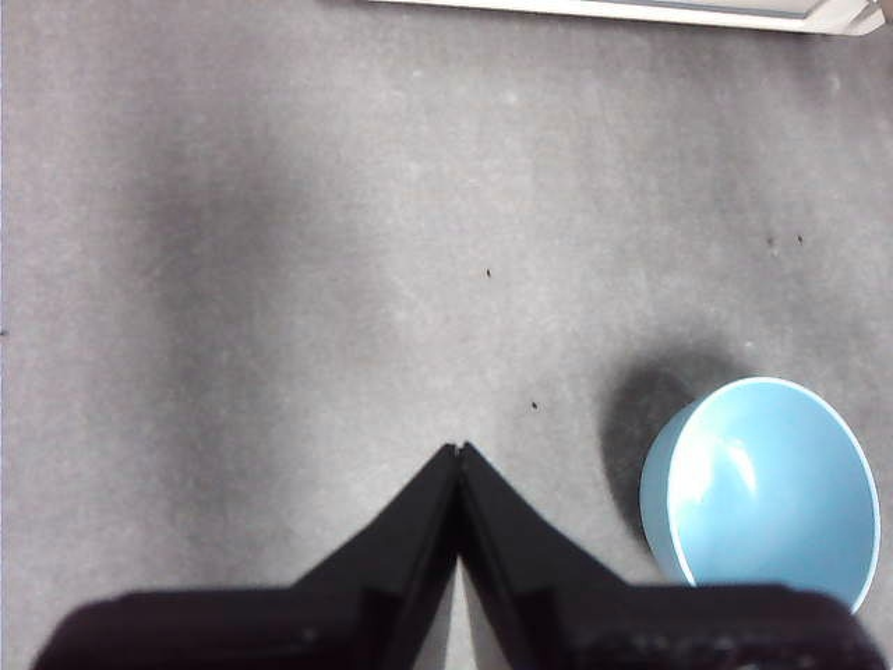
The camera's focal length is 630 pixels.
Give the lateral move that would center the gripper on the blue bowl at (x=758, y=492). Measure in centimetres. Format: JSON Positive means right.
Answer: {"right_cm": 16.3}
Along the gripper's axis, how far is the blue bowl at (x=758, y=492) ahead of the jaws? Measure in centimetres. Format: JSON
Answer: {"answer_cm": 17.9}
